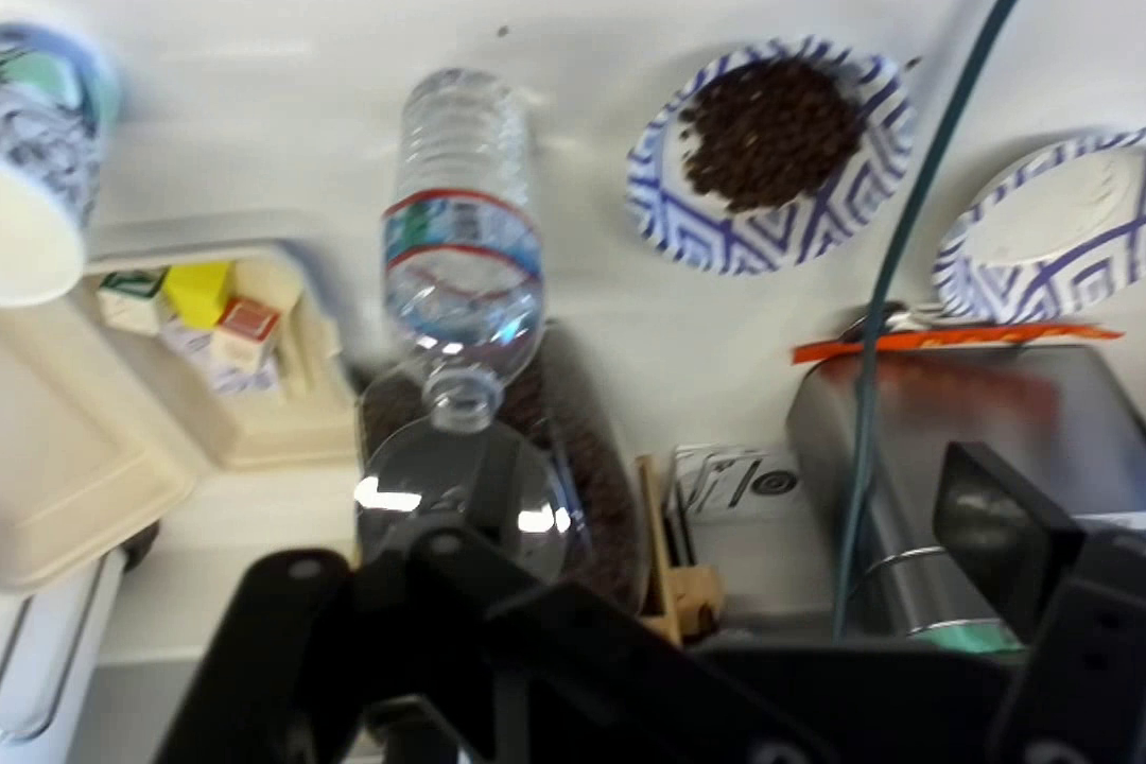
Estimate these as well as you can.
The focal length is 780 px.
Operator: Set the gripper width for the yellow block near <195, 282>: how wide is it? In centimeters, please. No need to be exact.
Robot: 3 centimeters
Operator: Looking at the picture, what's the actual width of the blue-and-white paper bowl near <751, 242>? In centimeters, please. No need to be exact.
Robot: 15 centimeters
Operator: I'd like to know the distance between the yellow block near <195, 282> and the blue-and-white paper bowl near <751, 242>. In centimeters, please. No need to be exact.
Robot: 32 centimeters
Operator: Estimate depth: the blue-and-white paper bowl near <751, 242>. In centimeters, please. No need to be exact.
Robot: 46 centimeters
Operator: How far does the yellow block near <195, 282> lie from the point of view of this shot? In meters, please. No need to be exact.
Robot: 0.44 meters
